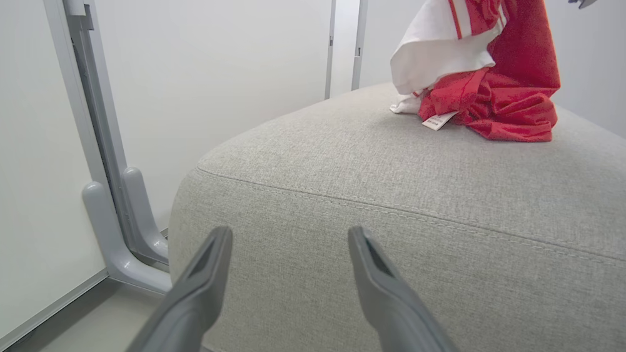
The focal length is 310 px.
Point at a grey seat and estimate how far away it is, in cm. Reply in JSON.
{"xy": [537, 234], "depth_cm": 20.2}
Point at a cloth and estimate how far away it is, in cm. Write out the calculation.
Location: (473, 59)
Edges: (391, 70), (557, 70)
Span in pixels = 557 − 391 = 166 px
True span ≈ 16.1 cm
Depth = focal length × true span / span in pixels = 310 × 16.1 / 166 = 30.1 cm
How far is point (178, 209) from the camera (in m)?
0.329
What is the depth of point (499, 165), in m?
0.253
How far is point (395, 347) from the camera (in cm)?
6.4
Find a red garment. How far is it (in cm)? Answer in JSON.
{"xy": [498, 95], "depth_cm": 29.9}
